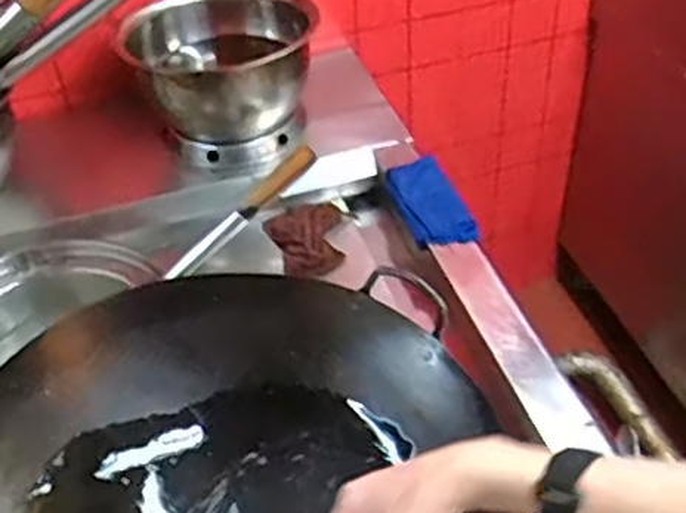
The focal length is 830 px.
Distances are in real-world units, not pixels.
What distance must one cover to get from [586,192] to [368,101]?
0.665 meters

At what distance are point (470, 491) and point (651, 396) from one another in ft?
5.114

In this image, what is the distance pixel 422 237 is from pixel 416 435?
38.1 cm

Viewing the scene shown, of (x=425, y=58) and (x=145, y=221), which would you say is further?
(x=425, y=58)

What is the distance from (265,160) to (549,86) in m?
0.811

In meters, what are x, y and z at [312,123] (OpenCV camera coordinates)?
(-0.053, -0.240, 1.511)

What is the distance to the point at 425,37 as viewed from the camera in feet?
5.392

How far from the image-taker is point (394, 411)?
0.841m

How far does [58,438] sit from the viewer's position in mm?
795

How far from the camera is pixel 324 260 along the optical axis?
45.30 inches

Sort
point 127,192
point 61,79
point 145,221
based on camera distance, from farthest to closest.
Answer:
point 127,192, point 61,79, point 145,221

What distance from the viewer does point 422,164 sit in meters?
1.153

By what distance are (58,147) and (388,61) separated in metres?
0.647

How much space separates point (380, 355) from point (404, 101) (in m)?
1.080

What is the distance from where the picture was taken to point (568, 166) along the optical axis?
198.7cm

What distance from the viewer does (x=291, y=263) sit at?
1.169m

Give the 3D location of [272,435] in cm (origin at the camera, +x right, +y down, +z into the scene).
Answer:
(-7.3, 18.9, 87.5)

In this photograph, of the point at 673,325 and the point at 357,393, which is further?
the point at 673,325

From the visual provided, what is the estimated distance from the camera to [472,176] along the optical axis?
200.6 cm

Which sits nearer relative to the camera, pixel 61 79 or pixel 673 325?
pixel 61 79

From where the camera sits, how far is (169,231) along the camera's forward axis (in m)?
1.247

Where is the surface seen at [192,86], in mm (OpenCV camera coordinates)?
(-211, -240, 1193)

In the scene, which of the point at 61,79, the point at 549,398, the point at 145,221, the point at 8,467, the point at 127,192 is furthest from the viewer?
the point at 127,192
